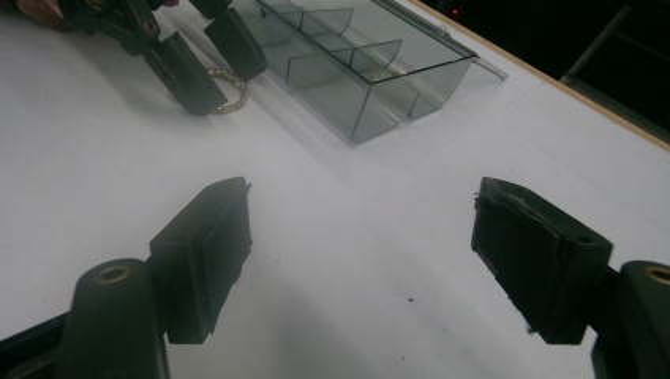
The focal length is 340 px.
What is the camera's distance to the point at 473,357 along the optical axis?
0.448 ft

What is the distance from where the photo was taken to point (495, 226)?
3.35 inches

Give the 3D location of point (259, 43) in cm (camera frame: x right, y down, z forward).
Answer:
(-5.1, -10.0, 23.3)

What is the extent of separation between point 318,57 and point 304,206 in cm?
8.7

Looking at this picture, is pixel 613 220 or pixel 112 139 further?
pixel 613 220

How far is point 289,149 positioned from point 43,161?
4.38 inches

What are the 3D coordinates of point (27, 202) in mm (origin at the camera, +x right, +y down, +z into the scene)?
(-119, 5, 132)

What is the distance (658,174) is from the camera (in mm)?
296

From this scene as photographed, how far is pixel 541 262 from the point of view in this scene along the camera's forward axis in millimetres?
70

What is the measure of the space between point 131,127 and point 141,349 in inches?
6.21

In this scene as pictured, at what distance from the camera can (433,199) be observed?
0.196m

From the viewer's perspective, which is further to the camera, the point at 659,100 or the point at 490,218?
the point at 659,100

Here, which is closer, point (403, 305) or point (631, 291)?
point (631, 291)

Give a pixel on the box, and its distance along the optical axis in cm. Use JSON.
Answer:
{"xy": [372, 95], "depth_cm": 18.2}

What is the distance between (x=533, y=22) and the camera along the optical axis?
1.421m

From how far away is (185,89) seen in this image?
17.7cm

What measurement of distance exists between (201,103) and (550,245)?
0.170 metres

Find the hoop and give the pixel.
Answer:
[231, 100]

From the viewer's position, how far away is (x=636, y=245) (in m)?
0.216
